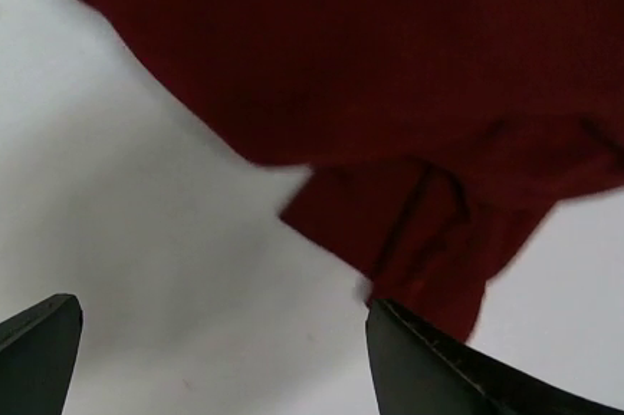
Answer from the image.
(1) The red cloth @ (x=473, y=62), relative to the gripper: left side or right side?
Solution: I'd say right.
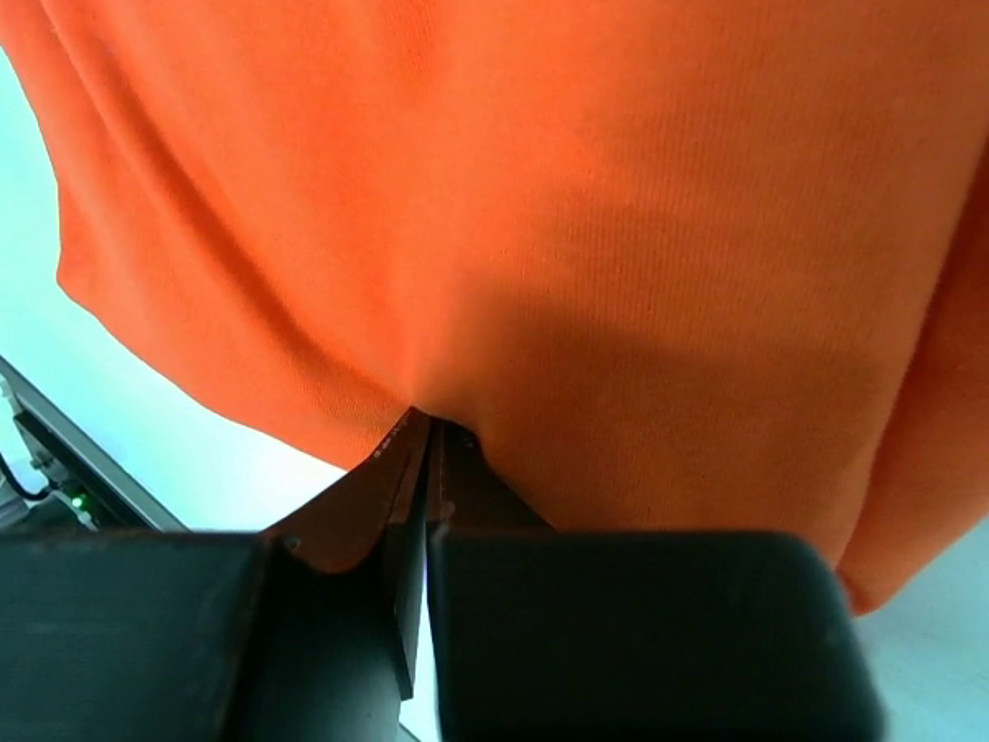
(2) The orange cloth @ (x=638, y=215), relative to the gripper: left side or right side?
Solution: I'd say right.
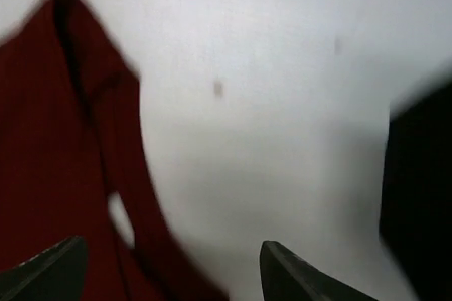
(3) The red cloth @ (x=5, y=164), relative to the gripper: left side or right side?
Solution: I'd say left.
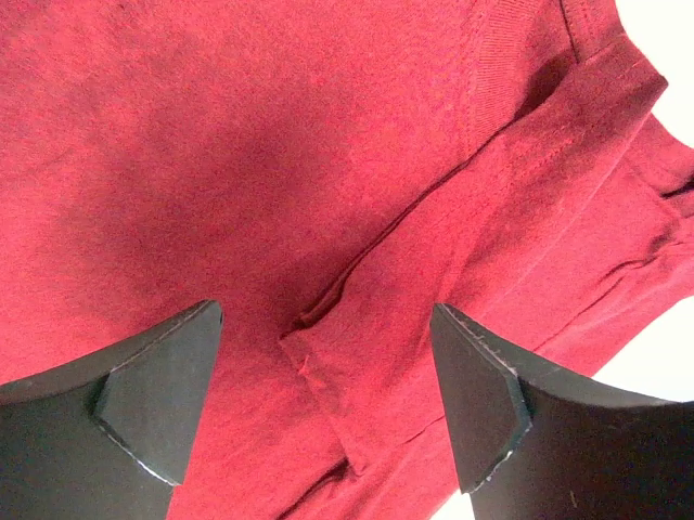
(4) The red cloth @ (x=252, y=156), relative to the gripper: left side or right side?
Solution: I'd say left.
